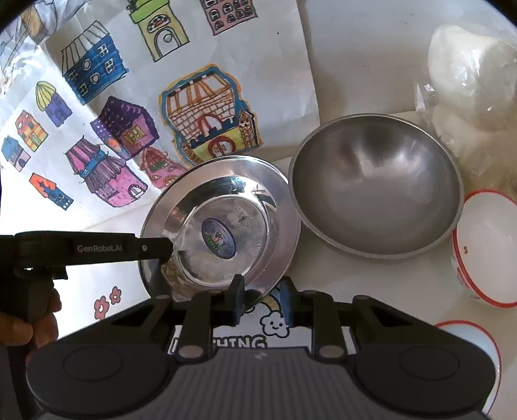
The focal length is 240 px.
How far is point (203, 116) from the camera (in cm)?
19.4
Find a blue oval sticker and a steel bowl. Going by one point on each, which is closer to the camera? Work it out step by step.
Blue oval sticker: at (218, 241), depth ≈ 21.0 cm
Steel bowl: at (375, 187), depth ≈ 16.4 cm
Comparison: 16.4 < 21.0
Closer to the camera: steel bowl
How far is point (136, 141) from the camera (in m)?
0.201
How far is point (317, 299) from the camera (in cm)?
9.1
